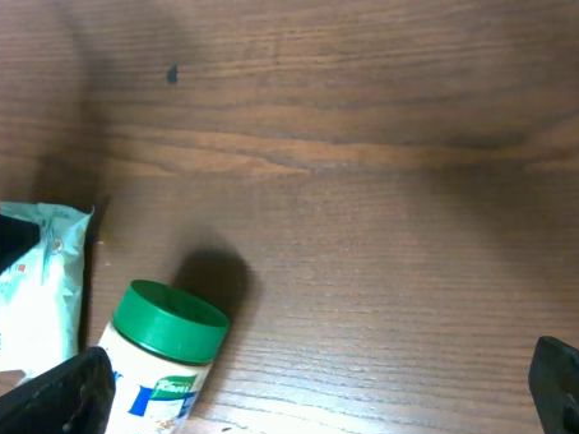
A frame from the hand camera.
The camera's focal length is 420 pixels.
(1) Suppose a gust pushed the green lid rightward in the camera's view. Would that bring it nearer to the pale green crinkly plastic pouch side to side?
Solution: no
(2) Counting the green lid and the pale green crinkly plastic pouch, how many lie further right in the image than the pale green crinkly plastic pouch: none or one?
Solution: one
